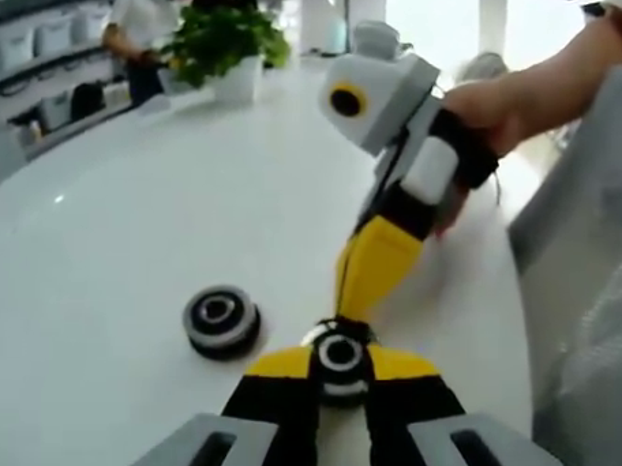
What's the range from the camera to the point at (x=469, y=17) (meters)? I'd say 3.23 meters.
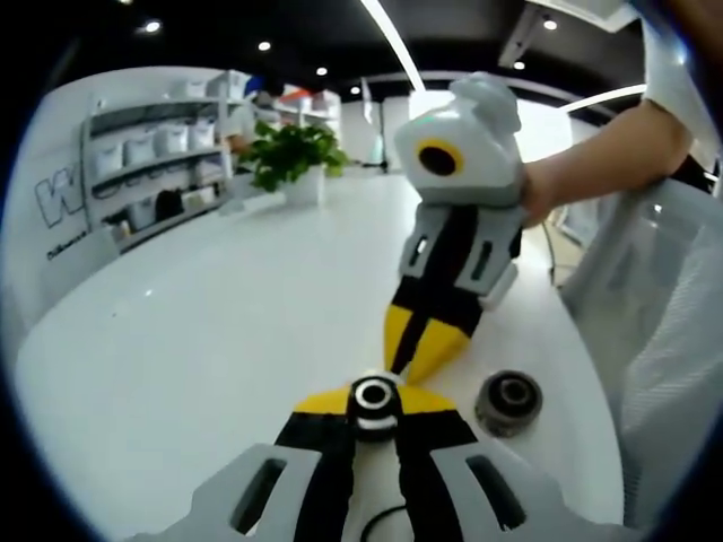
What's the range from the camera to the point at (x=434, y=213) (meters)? I'd say 0.17 meters.
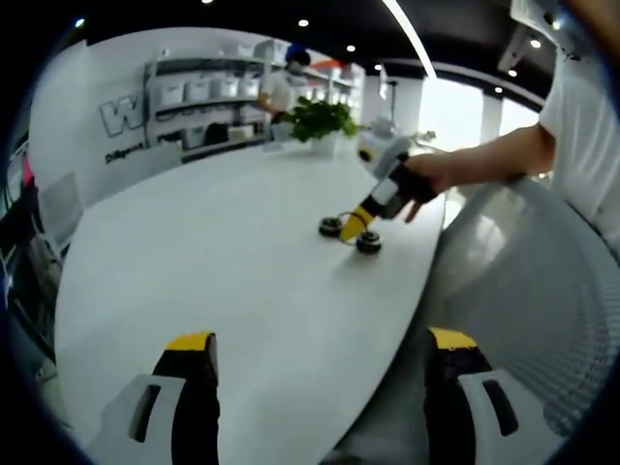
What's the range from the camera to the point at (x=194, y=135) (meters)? I'd say 1.82 meters.
